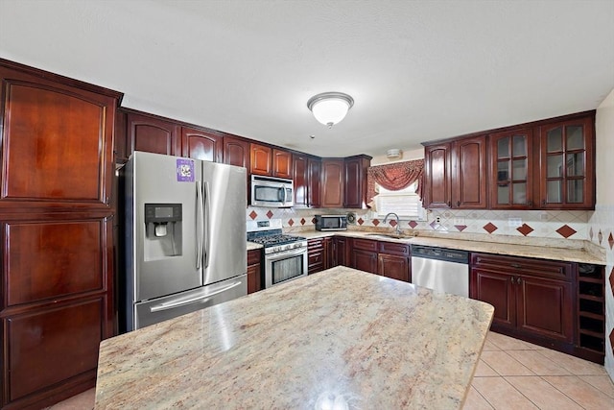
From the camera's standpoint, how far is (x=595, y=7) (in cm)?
109

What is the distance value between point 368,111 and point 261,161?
5.27 ft

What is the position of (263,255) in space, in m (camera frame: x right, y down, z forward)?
(-0.52, 0.60, 2.90)

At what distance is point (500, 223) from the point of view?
9.89 feet

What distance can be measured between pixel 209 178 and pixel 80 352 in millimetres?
1558

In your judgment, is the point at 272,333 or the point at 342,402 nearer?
the point at 342,402

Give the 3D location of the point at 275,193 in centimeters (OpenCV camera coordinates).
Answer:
(-43, -16, 338)

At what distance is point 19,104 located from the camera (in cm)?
153

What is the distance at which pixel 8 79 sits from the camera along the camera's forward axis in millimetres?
1492

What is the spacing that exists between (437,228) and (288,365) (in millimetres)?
3401

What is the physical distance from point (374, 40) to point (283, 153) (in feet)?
7.95

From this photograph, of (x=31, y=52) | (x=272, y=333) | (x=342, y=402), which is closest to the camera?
(x=342, y=402)

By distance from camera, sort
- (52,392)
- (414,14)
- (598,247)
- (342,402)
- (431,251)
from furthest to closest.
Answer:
(431,251) → (598,247) → (52,392) → (414,14) → (342,402)

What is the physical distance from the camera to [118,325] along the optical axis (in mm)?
2002

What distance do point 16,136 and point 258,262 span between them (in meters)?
2.14

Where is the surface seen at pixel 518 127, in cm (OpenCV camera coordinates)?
(227, -83, 262)

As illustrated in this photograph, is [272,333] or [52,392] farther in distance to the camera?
[52,392]

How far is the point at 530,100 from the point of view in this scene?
204 centimetres

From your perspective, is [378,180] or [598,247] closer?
[598,247]

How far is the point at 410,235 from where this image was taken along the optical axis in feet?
12.3

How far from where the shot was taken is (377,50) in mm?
1372

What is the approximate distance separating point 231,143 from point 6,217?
192 centimetres

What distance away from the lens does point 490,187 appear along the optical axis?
2.80 m
